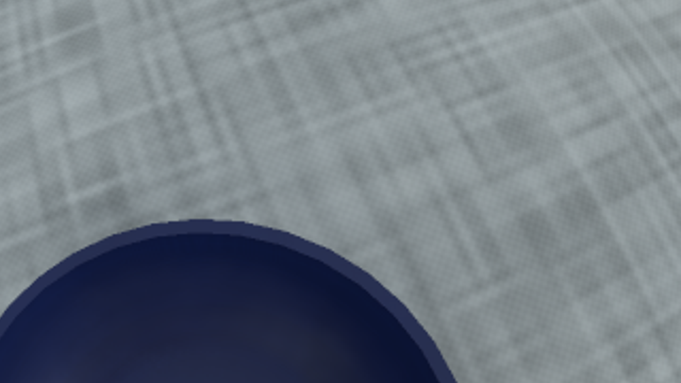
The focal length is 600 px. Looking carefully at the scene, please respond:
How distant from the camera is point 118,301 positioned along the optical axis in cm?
12.6

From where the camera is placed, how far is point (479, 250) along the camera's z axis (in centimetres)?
14.9

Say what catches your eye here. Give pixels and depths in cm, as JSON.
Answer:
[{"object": "bowl", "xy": [188, 364], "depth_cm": 13.2}]

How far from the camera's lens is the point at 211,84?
165 millimetres

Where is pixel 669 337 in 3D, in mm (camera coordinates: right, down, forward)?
(88, 39, 142)

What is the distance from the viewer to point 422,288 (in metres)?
0.145

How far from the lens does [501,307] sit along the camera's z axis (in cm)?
14.4

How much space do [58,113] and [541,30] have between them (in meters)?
0.148

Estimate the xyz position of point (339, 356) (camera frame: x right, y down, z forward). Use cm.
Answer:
(0.0, 3.6, 12.8)

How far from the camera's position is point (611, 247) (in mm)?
151

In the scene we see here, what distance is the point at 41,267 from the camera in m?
0.142

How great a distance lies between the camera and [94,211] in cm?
14.9
